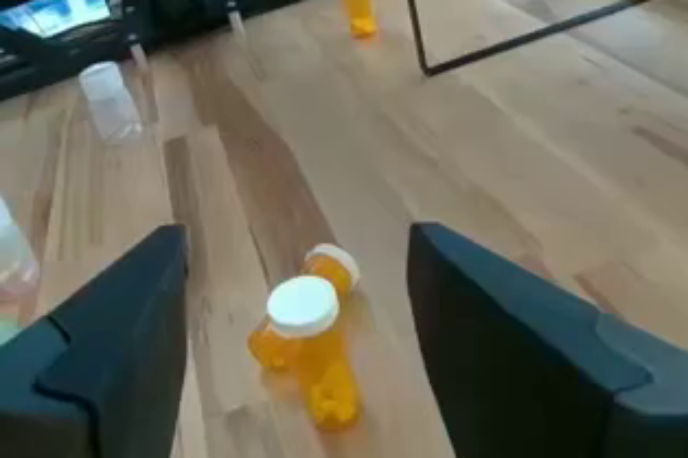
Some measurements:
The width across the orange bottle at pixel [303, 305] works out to 2.3 centimeters.
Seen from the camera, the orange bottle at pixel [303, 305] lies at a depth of 26.6 centimeters.
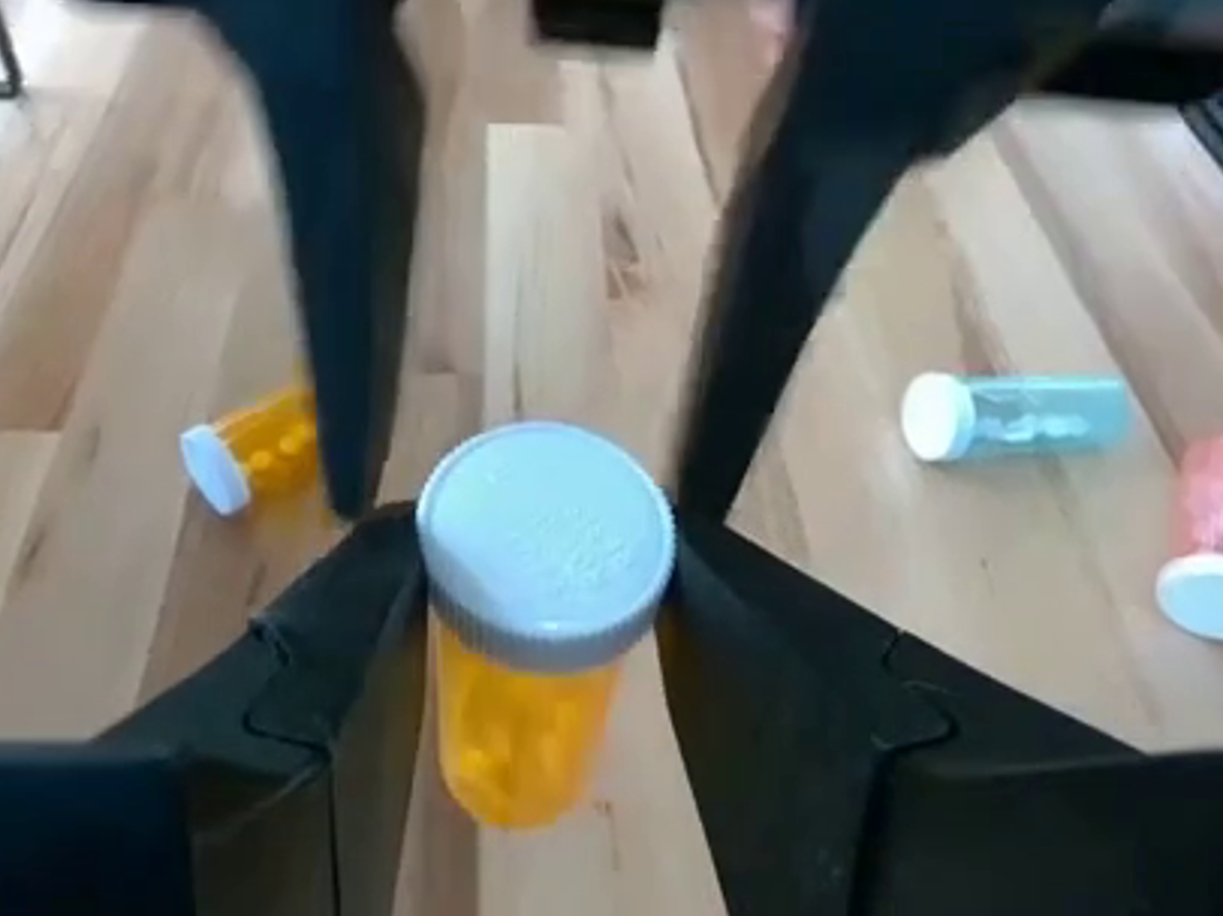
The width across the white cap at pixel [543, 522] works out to 2.4 centimeters.
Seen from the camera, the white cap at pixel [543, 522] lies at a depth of 9.7 centimeters.
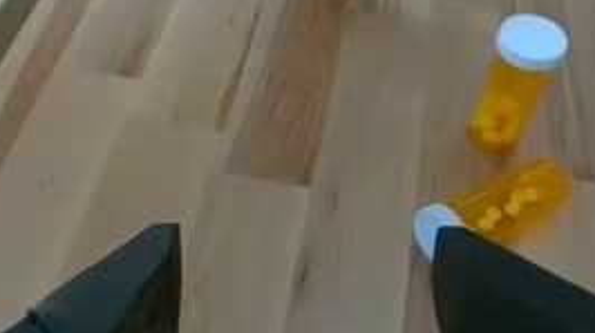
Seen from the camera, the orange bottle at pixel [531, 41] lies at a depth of 28.8 centimeters.
